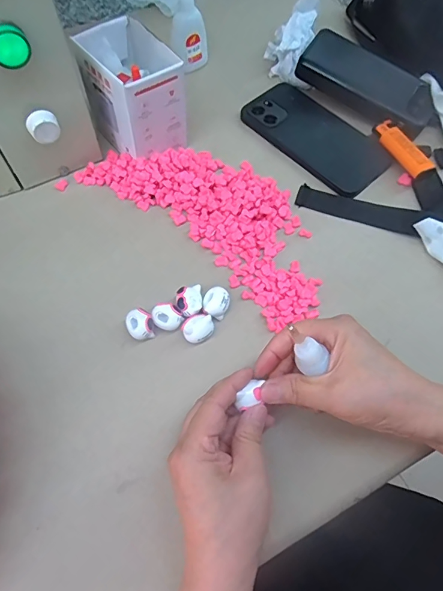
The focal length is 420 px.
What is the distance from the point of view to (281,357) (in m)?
0.303

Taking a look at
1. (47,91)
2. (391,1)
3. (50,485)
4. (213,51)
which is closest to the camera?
(50,485)

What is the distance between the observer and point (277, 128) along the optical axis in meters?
0.461

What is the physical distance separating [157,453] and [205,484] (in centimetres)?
7.9

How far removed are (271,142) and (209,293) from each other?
207 millimetres

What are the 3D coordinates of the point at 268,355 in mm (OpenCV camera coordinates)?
(33, 43, 300)

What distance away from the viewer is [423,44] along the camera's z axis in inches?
19.84

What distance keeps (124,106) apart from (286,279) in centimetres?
21.2

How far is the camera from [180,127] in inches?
16.78

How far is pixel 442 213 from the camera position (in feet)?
1.285

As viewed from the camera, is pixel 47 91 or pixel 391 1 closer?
pixel 47 91

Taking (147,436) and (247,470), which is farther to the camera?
(147,436)

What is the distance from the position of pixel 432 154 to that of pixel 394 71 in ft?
0.361

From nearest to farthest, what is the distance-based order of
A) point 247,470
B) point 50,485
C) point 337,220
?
1. point 247,470
2. point 50,485
3. point 337,220

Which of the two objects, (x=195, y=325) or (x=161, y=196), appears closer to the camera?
(x=195, y=325)

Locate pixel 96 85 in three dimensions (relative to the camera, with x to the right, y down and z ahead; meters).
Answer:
(-0.117, -0.197, 0.391)

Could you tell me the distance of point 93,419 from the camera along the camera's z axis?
0.325m

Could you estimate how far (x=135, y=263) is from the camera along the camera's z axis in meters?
0.388

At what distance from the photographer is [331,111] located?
48.5cm

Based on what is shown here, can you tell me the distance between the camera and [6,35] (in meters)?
0.294

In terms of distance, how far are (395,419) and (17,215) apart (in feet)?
1.229

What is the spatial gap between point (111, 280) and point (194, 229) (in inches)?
3.59

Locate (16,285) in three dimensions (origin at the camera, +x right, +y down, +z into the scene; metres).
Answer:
(-0.183, -0.009, 0.373)
